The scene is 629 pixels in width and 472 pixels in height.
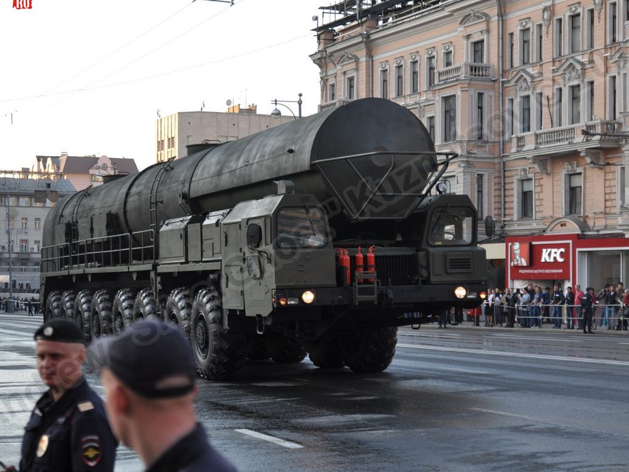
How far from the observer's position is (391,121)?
54.7 ft

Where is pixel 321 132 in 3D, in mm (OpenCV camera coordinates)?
(99, -1578, 16128)

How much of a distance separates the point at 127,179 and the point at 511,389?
1231 cm

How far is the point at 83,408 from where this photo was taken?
4.21m

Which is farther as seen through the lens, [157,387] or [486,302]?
[486,302]

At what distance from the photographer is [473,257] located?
16.9 m

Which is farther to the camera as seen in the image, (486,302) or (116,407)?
(486,302)

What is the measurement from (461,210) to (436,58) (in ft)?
120

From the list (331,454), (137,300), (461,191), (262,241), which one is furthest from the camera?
(461,191)

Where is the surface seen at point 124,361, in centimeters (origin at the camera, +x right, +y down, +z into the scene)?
(-48, 32, 270)

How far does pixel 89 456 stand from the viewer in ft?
13.3

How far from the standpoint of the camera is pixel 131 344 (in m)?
2.72

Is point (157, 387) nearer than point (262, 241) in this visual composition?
Yes

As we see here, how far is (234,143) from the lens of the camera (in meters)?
19.1

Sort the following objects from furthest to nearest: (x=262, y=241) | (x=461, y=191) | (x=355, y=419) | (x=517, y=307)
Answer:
(x=461, y=191), (x=517, y=307), (x=262, y=241), (x=355, y=419)

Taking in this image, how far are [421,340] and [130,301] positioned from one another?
1033 centimetres

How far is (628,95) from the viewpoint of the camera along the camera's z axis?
40.8 meters

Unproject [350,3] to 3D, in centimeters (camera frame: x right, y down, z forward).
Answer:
(212, -1359, 6192)

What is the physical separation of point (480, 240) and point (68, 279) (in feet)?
85.1

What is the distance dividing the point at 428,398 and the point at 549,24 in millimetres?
34488

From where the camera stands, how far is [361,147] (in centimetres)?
1627

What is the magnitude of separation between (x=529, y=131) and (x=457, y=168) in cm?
407

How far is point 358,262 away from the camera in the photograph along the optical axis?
15.9 meters
